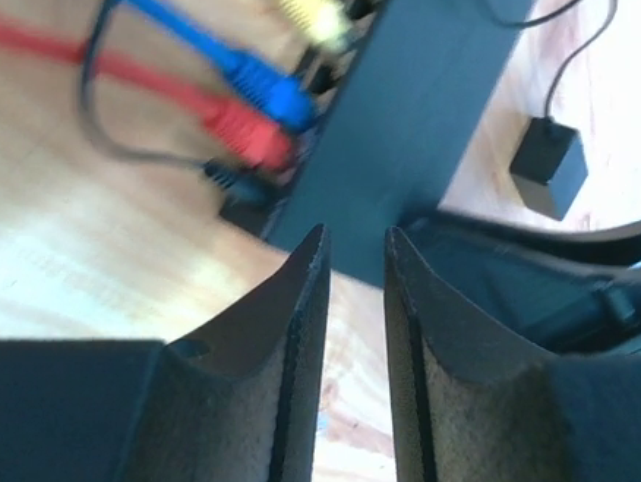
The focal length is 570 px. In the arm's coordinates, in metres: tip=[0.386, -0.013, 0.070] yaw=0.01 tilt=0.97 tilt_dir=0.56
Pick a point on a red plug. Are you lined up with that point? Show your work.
Red plug: at (248, 139)
Where the gripper would land, going straight down: (242, 195)
Offset right in the picture ≈ 0.002 m
Offset up in the picture ≈ 0.018 m
Picture right, in the arm's axes = (cos(yaw), sin(yaw)) = (cos(0.01), sin(0.01)) = (1.000, 0.010)
Picture up, in the arm's axes = (-sin(yaw), cos(yaw)) = (-0.010, 1.000)
Move = offset right × picture right + offset up × picture up = 0.002 × (1.000, 0.010) + 0.018 × (-0.010, 1.000) = (0.002, 0.018) m
Goal = tip + move = (0.386, -0.013) + (0.002, 0.018) = (0.388, 0.005) m
Length of the move = √(0.002² + 0.018²) = 0.018 m
Lined up (within 0.02 m)? 0.018 < 0.02, so yes
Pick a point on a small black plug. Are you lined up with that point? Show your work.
Small black plug: at (233, 186)
Where the gripper would land, going straight down: (242, 195)
Offset right in the picture ≈ -0.003 m
Offset up in the picture ≈ 0.003 m
Picture right, in the arm's axes = (cos(yaw), sin(yaw)) = (cos(0.01), sin(0.01)) = (1.000, 0.010)
Picture up, in the arm's axes = (-sin(yaw), cos(yaw)) = (-0.010, 1.000)
Move = offset right × picture right + offset up × picture up = -0.003 × (1.000, 0.010) + 0.003 × (-0.010, 1.000) = (-0.003, 0.003) m
Goal = tip + move = (0.386, -0.013) + (-0.003, 0.003) = (0.383, -0.010) m
Length of the move = √((-0.003)² + 0.003²) = 0.004 m
Lined up (within 0.02 m)? 0.004 < 0.02, so yes
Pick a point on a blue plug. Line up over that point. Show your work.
Blue plug: at (265, 85)
Where the gripper would land, going straight down: (242, 195)
Offset right in the picture ≈ 0.011 m
Offset up in the picture ≈ 0.032 m
Picture right, in the arm's axes = (cos(yaw), sin(yaw)) = (cos(0.01), sin(0.01)) = (1.000, 0.010)
Picture up, in the arm's axes = (-sin(yaw), cos(yaw)) = (-0.010, 1.000)
Move = offset right × picture right + offset up × picture up = 0.011 × (1.000, 0.010) + 0.032 × (-0.010, 1.000) = (0.011, 0.032) m
Goal = tip + move = (0.386, -0.013) + (0.011, 0.032) = (0.397, 0.019) m
Length of the move = √(0.011² + 0.032²) = 0.034 m
Lined up before moving (within 0.02 m)? 0.034 ≥ 0.02, so no
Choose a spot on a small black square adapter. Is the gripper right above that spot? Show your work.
Small black square adapter: at (548, 167)
Where the gripper would land, going straight down: (242, 195)
Offset right in the picture ≈ 0.243 m
Offset up in the picture ≈ -0.072 m (measured parallel to the ground, though from here the point appears above the landing spot)
Picture right, in the arm's axes = (cos(yaw), sin(yaw)) = (cos(0.01), sin(0.01)) = (1.000, 0.010)
Picture up, in the arm's axes = (-sin(yaw), cos(yaw)) = (-0.010, 1.000)
Move = offset right × picture right + offset up × picture up = 0.243 × (1.000, 0.010) + (-0.072) × (-0.010, 1.000) = (0.244, -0.070) m
Goal = tip + move = (0.386, -0.013) + (0.244, -0.070) = (0.630, -0.083) m
Length of the move = √(0.244² + (-0.070)²) = 0.254 m
Lined up (within 0.02 m)? 0.254 ≥ 0.02, so no
